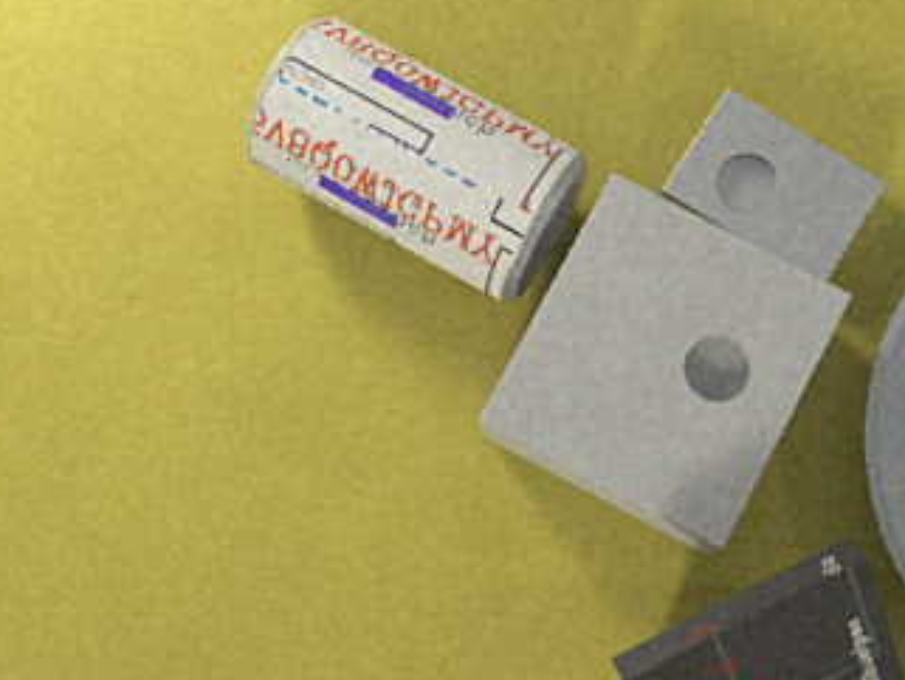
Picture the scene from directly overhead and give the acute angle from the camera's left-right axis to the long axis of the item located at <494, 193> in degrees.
30
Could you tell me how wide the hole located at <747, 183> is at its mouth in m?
0.026
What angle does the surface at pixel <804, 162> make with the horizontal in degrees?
0
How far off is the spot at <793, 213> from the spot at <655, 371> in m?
0.104
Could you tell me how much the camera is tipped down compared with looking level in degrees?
79
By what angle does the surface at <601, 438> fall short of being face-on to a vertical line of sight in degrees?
0
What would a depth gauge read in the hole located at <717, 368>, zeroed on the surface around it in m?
0.008
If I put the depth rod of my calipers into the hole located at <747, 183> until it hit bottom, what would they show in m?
0.005
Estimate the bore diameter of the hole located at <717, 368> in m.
0.025
